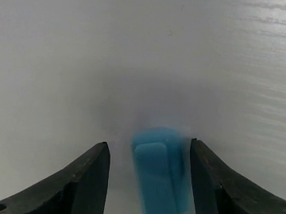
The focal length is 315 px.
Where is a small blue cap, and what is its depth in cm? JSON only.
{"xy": [159, 178], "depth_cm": 14.5}
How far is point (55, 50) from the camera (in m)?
0.159
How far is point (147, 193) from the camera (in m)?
0.147
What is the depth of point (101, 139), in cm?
16.0
